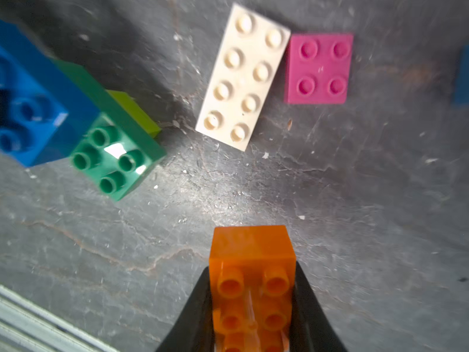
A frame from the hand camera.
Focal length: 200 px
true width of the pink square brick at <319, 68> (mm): 34
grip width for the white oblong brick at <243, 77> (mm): 33
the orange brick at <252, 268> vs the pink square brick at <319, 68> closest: orange brick
